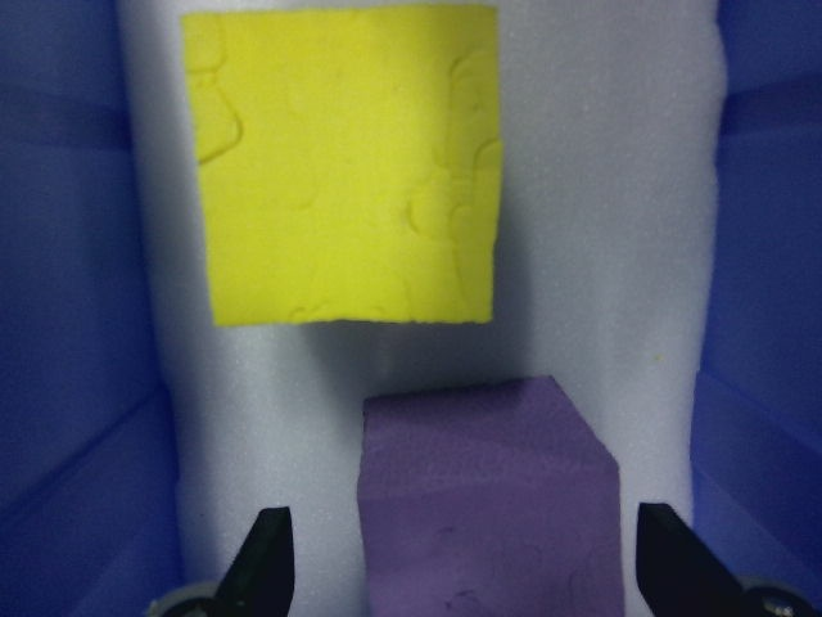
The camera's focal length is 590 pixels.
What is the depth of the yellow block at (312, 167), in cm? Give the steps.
Real span ≈ 5.9 cm
Edge pixels: (198, 172), (501, 161)
Span in pixels = sqrt((501 - 198)^2 + (172 - 161)^2) = 303 px
Distance = focal length * real span / span in pixels = 590 * 5.9 / 303 = 11.5 cm
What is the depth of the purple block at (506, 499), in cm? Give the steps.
Real span ≈ 5.8 cm
Edge pixels: (359, 505), (619, 495)
Span in pixels = sqrt((619 - 359)^2 + (505 - 495)^2) = 260 px
Distance = focal length * real span / span in pixels = 590 * 5.8 / 260 = 13.2 cm
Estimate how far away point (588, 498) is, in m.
0.133
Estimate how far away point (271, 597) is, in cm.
11.9
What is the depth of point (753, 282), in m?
0.163
